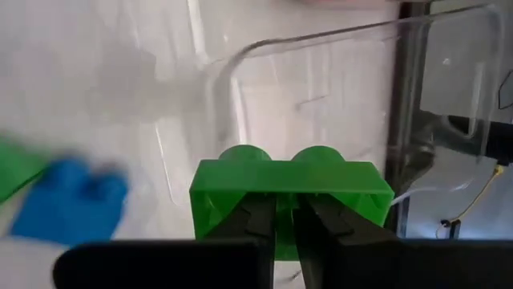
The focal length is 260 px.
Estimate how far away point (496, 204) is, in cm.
225.9
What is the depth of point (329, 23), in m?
0.274
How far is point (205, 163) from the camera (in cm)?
10.2
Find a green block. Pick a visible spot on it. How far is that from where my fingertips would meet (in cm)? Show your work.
Where the fingertips would meet: at (280, 188), depth ~ 10.9 cm
Green block: at (317, 172), depth ~ 9.6 cm
Ahead = object depth - fingertip depth = 9.6 - 10.9 = -1.3 cm
Right of the fingertips ~ 1.3 cm
Down from the fingertips ~ -0.8 cm
Distance = sqrt(ahead**2 + right**2 + down**2) = sqrt((-1.3)**2 + 1.3**2 + (-0.8)**2) = 2.0 cm
